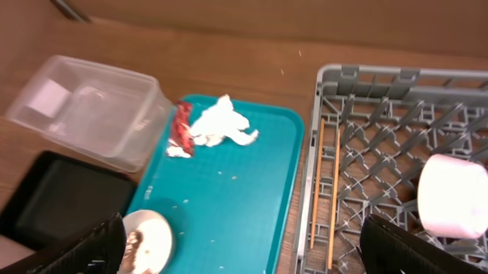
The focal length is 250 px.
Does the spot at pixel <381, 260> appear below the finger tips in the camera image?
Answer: Yes.
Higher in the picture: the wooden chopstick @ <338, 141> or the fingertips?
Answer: The wooden chopstick @ <338, 141>.
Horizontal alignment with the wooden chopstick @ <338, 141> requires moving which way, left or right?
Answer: Right.
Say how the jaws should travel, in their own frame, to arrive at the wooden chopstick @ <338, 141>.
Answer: Right 18.0 cm, then down 13.3 cm, then forward 35.2 cm.
